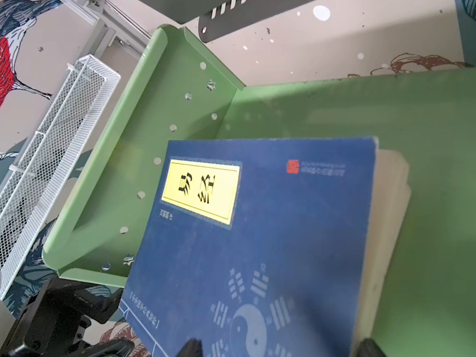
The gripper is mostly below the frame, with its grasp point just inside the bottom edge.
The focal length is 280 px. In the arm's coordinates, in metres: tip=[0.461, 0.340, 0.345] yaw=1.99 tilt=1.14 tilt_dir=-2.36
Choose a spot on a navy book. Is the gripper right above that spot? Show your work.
Navy book: at (244, 278)
Where the gripper would land: (294, 353)
Error right in the image ~ -0.024 m
Error up in the image ~ 0.029 m
Image right, in the arm's axes = (cos(yaw), sin(yaw)) = (cos(1.99), sin(1.99)) = (-0.407, 0.913)
Image up, in the arm's axes = (-sin(yaw), cos(yaw)) = (-0.913, -0.407)
Move = error right * image right + error up * image up = -0.024 * (-0.407, 0.913) + 0.029 * (-0.913, -0.407) = (-0.017, -0.034) m
Goal = tip + move = (0.461, 0.340) + (-0.017, -0.034) = (0.444, 0.306) m
Length of the move = sqrt((-0.017)**2 + (-0.034)**2) = 0.038 m
Lined up (within 0.02 m)? 0.038 >= 0.02, so no
